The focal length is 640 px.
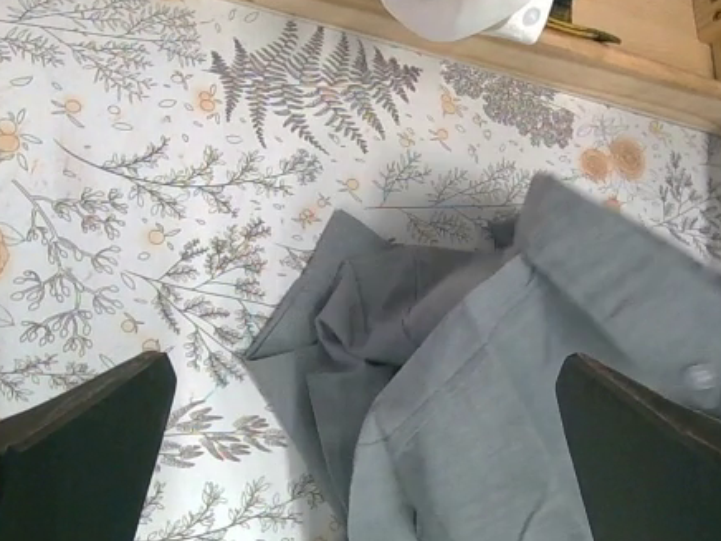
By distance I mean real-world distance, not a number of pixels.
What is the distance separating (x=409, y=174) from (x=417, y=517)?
0.775 feet

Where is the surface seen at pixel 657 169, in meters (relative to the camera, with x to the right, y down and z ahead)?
(0.264, -0.090, 0.564)

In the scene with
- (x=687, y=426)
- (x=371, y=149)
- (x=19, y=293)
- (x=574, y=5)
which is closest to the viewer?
(x=687, y=426)

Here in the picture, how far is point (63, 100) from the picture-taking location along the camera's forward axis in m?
0.377

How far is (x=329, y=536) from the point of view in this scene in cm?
37.5

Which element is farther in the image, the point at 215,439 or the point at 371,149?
the point at 371,149

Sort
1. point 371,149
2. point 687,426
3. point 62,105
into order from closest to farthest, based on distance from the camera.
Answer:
point 687,426
point 62,105
point 371,149

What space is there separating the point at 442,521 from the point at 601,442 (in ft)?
0.679

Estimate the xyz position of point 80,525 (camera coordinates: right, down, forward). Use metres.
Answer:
(-0.046, 0.042, 0.106)

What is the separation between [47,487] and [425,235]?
37.3 cm

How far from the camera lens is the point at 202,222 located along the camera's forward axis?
0.392 meters

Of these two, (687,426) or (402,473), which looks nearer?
(687,426)

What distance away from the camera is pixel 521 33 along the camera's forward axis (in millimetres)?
393

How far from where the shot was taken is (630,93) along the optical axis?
0.542m

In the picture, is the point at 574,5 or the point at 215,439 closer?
the point at 215,439

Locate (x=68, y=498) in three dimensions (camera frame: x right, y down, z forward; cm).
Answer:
(-4.6, 3.6, 10.2)

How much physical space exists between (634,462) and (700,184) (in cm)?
55.8

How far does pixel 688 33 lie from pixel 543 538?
0.536 metres

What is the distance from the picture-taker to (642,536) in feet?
0.338

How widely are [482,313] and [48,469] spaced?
0.231m

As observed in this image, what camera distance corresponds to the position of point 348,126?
0.448 meters

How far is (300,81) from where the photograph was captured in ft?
1.451

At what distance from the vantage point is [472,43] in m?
0.478
